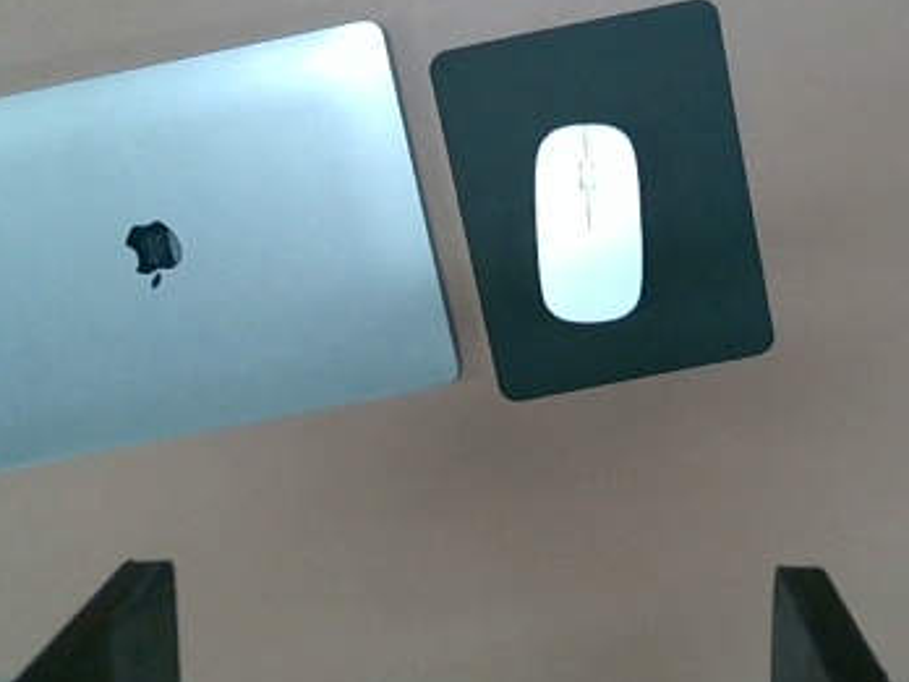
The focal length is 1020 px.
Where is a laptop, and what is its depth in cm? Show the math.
Position in the image: (181, 246)
Edge pixels: (120, 75), (196, 433)
Span in pixels = √((196 - 120)² + (433 - 75)²) = 366 px
Actual span ≈ 21.1 cm
Distance from the camera = focal length × actual span / span in pixels = 1020 × 21.1 / 366 = 58.8 cm
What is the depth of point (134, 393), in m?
0.591
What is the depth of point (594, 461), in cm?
60.0
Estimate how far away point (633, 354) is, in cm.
58.9
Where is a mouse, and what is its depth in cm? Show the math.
Position in the image: (589, 202)
Edge pixels: (589, 124), (589, 322)
Span in pixels = 322 - 124 = 198 px
Actual span ≈ 11.2 cm
Distance from the camera = focal length × actual span / span in pixels = 1020 × 11.2 / 198 = 57.7 cm
